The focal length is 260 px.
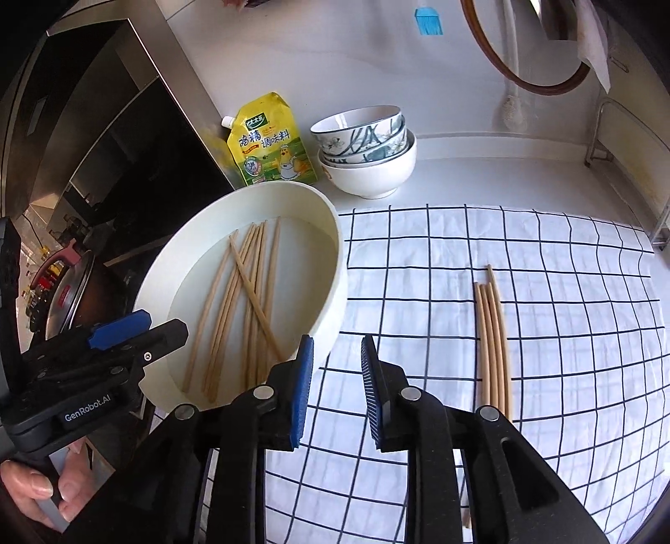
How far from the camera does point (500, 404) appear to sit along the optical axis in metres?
0.170

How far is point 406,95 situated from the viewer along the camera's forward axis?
29.9cm

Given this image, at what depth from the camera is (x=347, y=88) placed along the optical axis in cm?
30.2

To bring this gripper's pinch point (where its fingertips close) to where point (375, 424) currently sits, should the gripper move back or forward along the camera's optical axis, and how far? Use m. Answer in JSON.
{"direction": "back", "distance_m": 0.057}

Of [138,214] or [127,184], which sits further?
[138,214]

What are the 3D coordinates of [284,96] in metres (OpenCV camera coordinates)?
(-0.081, -0.295, 0.316)

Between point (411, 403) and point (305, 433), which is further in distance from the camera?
point (305, 433)

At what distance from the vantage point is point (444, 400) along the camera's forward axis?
0.630ft

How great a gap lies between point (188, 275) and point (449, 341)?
1.193ft

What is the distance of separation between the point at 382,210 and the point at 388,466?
28.3 cm

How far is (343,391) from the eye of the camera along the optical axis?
0.224 metres

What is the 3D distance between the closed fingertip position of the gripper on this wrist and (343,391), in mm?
113

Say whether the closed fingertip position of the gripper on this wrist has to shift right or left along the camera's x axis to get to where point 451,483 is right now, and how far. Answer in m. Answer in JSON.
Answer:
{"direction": "right", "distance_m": 0.025}

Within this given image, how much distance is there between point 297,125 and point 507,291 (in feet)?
1.254

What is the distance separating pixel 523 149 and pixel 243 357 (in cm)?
52.9

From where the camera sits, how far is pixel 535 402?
16.0 cm

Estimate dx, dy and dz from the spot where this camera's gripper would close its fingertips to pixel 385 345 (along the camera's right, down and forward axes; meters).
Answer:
(0.045, 0.020, 0.108)

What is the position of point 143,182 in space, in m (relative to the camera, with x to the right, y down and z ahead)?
(-0.368, -0.197, 0.358)

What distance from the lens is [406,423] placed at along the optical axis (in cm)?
6.8

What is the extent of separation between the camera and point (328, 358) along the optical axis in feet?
0.808

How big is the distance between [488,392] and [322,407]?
0.151 meters

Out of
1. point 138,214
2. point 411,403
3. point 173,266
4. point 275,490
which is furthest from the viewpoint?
point 138,214

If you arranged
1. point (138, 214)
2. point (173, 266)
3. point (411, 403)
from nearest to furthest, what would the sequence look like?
point (411, 403) < point (173, 266) < point (138, 214)

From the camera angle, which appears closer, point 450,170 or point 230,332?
point 230,332

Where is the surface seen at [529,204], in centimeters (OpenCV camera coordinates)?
(27.4, -11.6, 27.6)

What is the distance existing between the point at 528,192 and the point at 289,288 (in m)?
0.368

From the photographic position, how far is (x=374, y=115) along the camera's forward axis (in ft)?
0.982
